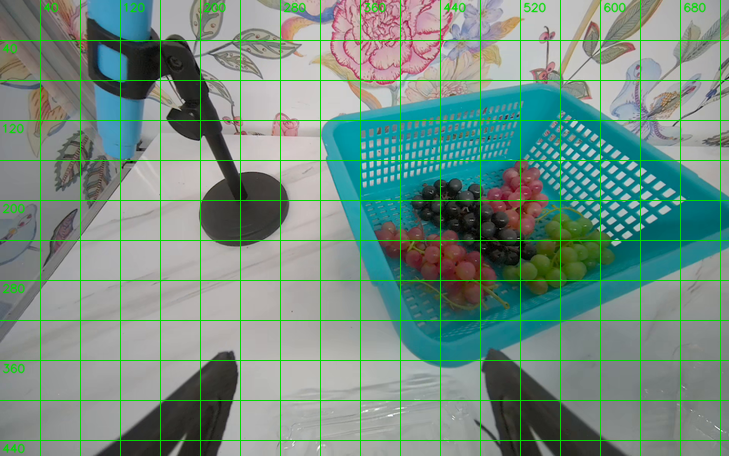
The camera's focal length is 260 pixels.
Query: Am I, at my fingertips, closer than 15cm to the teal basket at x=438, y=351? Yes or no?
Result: yes
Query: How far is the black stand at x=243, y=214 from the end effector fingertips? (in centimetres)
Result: 27
